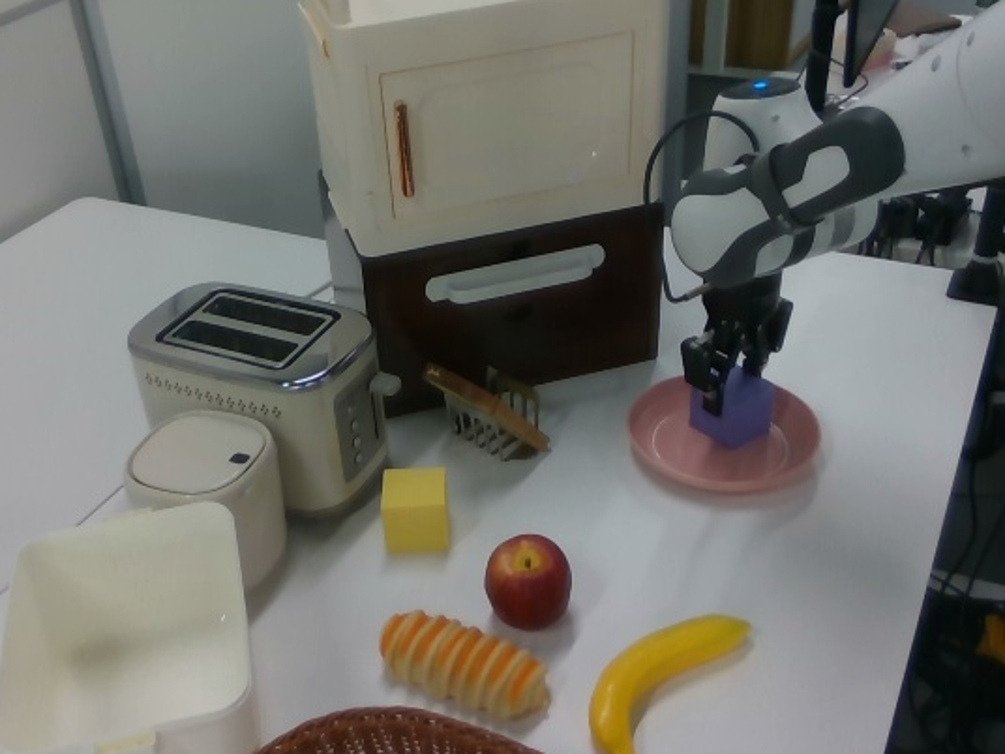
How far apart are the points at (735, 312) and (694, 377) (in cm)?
8.9
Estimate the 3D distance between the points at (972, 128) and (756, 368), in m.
0.504
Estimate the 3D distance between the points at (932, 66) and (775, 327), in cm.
47.1
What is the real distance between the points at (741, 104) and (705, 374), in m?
0.284
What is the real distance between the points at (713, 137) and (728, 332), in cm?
21.1
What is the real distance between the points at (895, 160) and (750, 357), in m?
0.459
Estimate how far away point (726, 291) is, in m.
1.115
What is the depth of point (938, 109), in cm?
75.7
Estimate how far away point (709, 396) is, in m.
1.191
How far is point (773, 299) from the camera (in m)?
1.123
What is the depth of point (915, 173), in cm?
78.4
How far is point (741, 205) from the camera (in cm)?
90.8
